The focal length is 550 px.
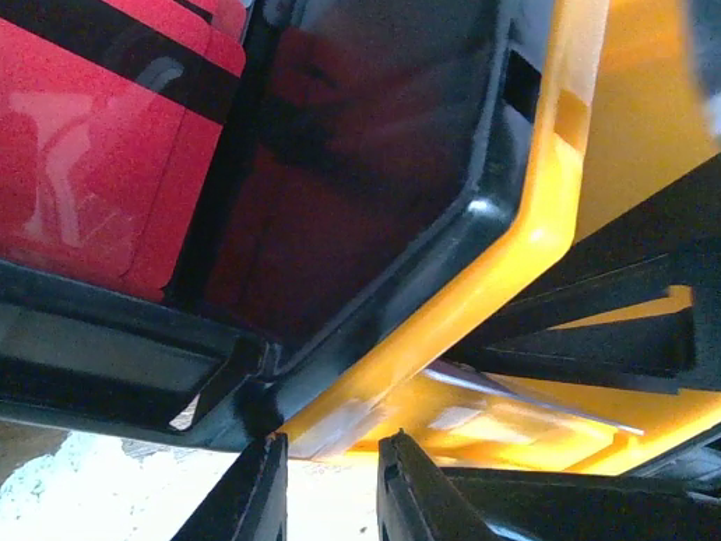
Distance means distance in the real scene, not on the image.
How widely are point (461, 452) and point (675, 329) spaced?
0.059m

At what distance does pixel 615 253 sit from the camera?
11.0 centimetres

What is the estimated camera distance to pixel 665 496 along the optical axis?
3.13 inches

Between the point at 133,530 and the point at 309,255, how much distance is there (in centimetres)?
7.8

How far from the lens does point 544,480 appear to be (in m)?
0.094

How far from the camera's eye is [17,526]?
0.099m

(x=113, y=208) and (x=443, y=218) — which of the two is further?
(x=113, y=208)

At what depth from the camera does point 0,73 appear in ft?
0.296

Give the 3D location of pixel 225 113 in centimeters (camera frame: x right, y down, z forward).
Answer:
(-2.7, -3.2, 11.0)

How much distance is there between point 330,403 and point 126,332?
34mm

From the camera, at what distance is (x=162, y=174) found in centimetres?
10.3

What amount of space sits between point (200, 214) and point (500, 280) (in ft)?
0.204

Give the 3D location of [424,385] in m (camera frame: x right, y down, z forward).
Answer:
(0.011, 0.020, 0.097)

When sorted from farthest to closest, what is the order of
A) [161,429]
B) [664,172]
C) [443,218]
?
[664,172], [161,429], [443,218]

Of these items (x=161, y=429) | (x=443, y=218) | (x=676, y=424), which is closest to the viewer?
(x=443, y=218)

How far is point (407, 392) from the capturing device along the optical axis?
0.097m

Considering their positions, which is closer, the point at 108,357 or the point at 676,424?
the point at 108,357

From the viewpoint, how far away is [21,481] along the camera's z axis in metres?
0.100

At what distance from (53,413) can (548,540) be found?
0.078 meters

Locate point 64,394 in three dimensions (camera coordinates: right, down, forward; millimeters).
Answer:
(-42, 18, 74)

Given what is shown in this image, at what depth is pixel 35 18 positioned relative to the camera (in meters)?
0.093

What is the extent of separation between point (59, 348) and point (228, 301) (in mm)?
31

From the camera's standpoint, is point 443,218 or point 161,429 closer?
point 443,218
